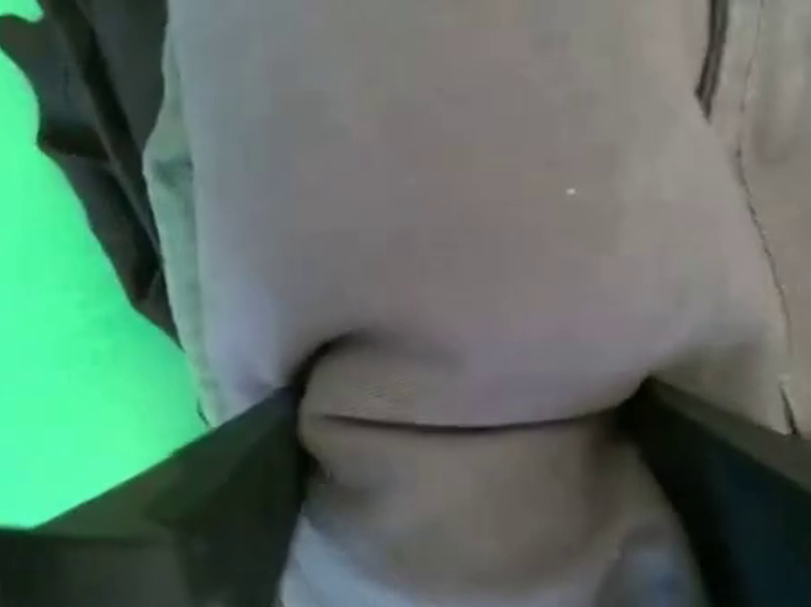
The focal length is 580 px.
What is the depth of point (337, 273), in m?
0.090
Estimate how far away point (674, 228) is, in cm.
9.4
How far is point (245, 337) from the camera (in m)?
0.098
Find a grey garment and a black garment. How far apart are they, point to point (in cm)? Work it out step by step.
Grey garment: at (476, 232), depth ≈ 8.9 cm
Black garment: at (84, 54), depth ≈ 14.3 cm
Gap in the image plane ≈ 10.7 cm
Depth gap = 14.3 - 8.9 = 5.4 cm
Distance = sqrt(gap in the image plane^2 + depth gap^2) = sqrt(10.7^2 + 5.4^2) = 12.0 cm
